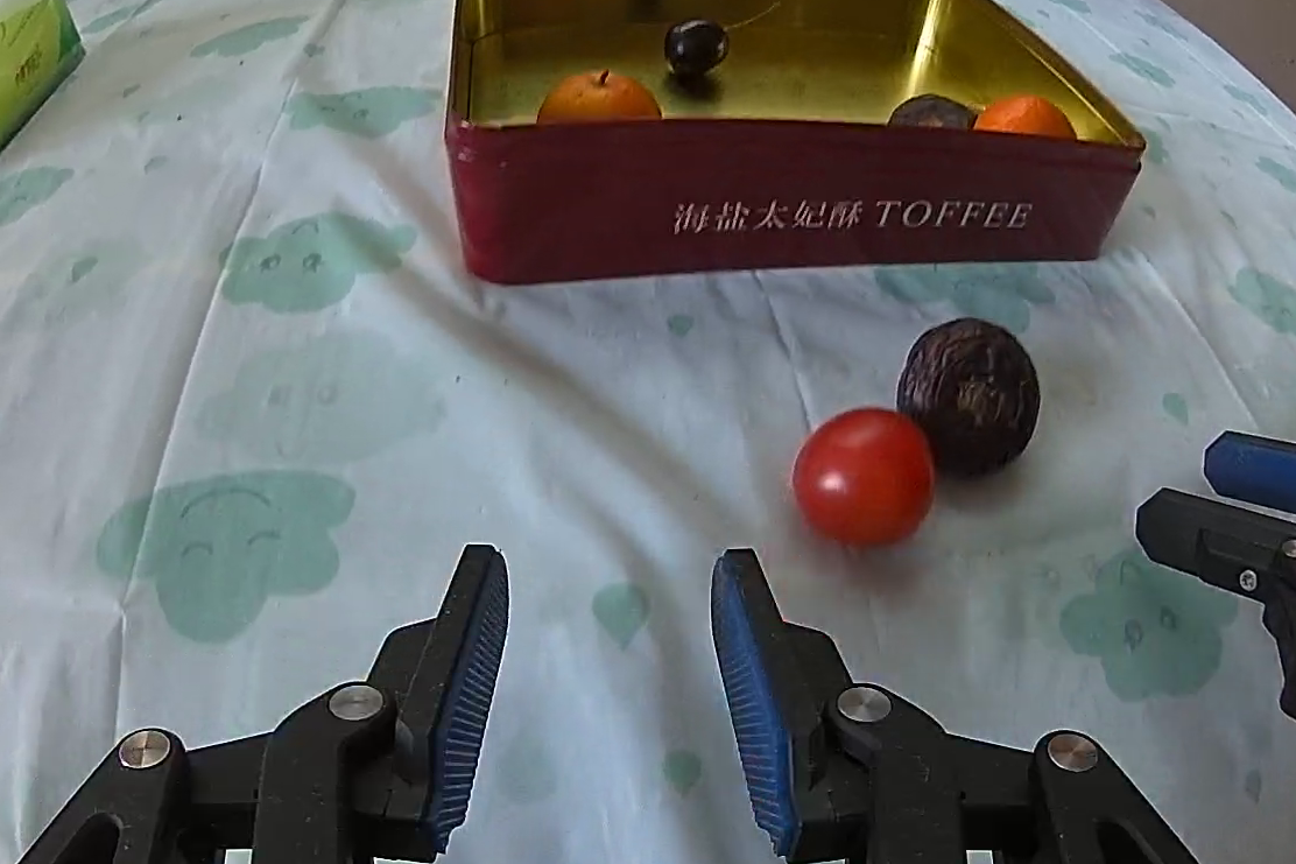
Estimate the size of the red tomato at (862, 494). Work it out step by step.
Physical span ≈ 2.9 cm
Edge pixels: (862, 408), (862, 545)
Span in the image = 545 - 408 = 137 px
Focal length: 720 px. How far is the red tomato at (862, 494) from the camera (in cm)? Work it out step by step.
Depth = focal length × physical span / span in the image = 720 × 2.9 / 137 = 15.2 cm
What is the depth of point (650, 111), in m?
0.22
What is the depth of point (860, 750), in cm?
7.0
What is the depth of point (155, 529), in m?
0.15
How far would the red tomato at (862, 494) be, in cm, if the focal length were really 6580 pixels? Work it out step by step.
Depth = focal length × physical span / span in the image = 6580 × 2.9 / 137 = 139.3 cm
